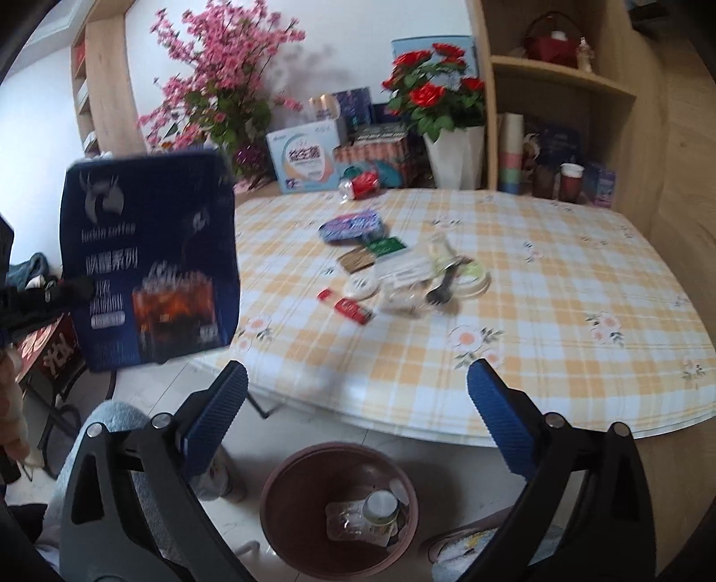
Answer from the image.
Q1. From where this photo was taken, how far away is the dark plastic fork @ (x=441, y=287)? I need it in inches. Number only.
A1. 12.7

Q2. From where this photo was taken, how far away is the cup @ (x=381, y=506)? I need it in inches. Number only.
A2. 16.9

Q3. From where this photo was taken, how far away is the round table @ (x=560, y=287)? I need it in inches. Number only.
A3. 12.4

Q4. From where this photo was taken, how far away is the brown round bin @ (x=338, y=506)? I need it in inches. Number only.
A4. 19.6

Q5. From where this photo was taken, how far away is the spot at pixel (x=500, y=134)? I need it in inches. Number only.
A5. 21.5

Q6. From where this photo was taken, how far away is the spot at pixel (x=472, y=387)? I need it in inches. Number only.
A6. 4.1

